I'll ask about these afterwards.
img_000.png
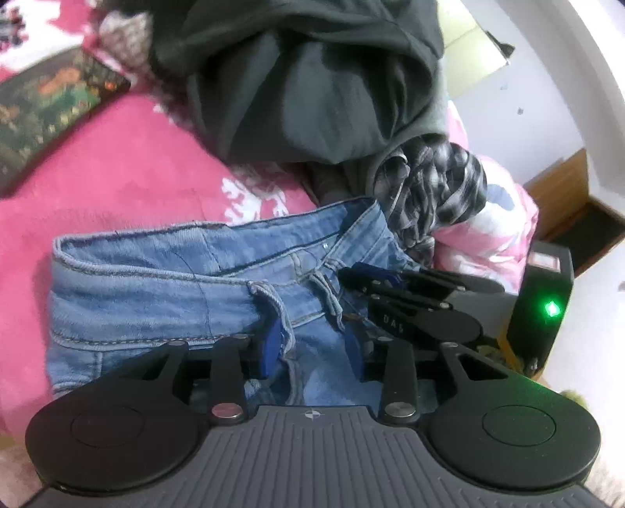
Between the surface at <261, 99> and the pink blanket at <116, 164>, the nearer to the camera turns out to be the pink blanket at <116, 164>.
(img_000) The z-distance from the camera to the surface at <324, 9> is 16.6cm.
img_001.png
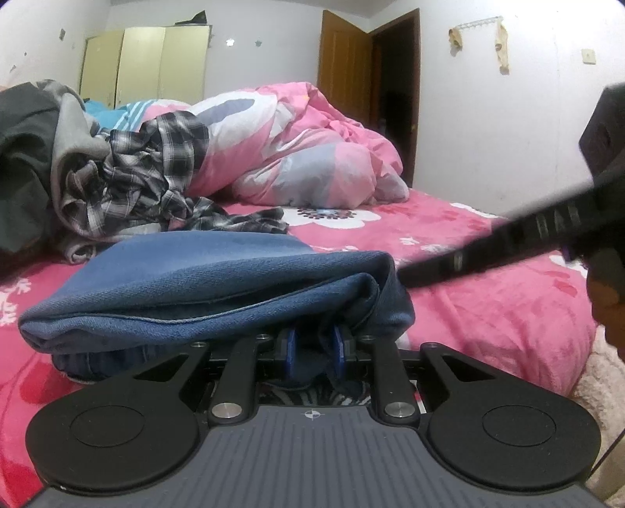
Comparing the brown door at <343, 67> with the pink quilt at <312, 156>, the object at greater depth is the brown door.
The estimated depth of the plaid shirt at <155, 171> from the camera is 43.4cm.
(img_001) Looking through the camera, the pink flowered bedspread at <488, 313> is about 23.9cm away.
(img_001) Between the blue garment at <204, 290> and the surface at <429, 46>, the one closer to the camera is the blue garment at <204, 290>.
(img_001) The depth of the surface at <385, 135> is 263.8cm.
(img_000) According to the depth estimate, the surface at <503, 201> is 56.3cm from the camera.
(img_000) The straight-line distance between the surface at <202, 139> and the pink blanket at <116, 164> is 8.1cm.
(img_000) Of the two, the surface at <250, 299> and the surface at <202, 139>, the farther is the surface at <202, 139>.
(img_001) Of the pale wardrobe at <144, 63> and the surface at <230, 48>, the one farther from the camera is the surface at <230, 48>.
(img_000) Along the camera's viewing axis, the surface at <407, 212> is 36.5cm out.
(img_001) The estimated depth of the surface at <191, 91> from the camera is 183.8cm.
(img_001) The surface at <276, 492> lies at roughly 3.8cm from the camera.
